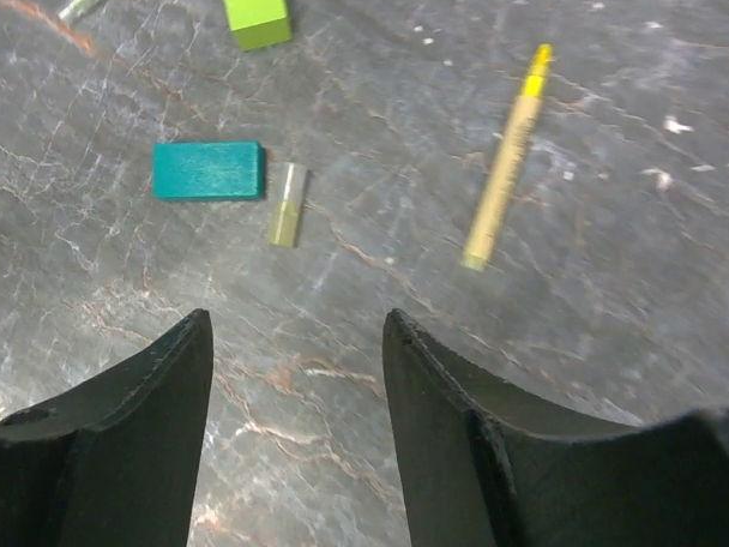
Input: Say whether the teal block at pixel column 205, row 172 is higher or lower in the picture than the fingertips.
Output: higher
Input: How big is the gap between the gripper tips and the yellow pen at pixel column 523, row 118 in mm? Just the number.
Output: 150
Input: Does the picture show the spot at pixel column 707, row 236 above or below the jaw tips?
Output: above
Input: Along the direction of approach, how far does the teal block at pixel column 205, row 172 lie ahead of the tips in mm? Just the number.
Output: 99
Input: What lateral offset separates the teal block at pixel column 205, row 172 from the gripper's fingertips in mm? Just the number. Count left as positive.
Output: +43
